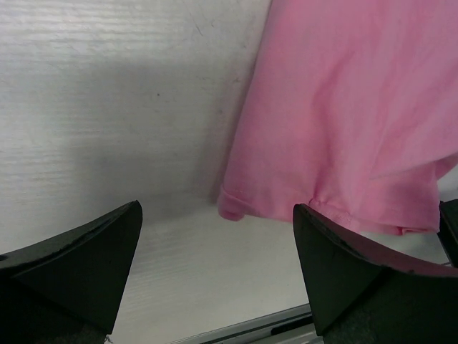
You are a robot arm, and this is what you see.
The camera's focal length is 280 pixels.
Q: Is the cloth at (347,132) found on the right side of the jaws from the camera's view? Format: JSON
A: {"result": true}
Q: From the fingertips, how far forward (along the gripper axis) is the cloth at (347,132) (centimeters)? Format: JSON
A: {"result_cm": 6.4}
